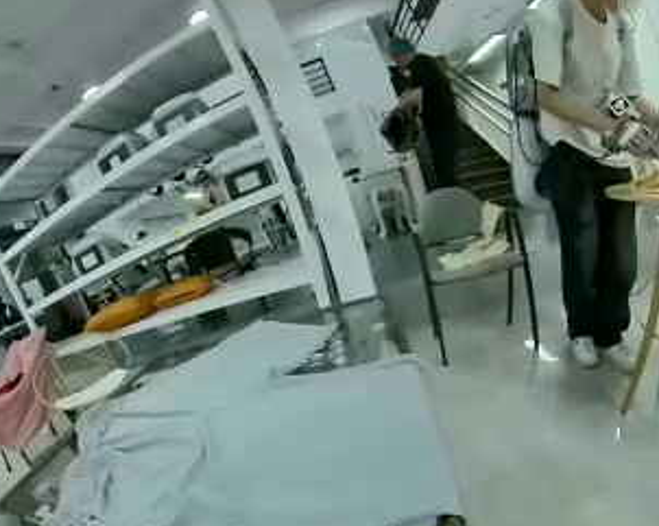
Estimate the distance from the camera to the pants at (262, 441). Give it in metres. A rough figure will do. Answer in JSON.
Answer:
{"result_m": 0.3}
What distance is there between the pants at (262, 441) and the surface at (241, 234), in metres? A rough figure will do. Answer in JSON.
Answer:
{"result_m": 2.2}
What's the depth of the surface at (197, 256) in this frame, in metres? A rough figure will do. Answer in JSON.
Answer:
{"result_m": 2.3}
